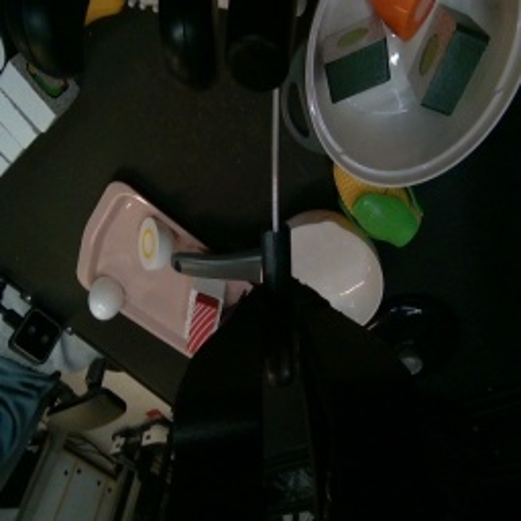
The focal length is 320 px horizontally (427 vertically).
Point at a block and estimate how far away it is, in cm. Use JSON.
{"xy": [448, 55], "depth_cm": 18.4}
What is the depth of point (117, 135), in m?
0.285
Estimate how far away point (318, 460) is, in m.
0.104
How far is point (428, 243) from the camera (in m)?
0.302
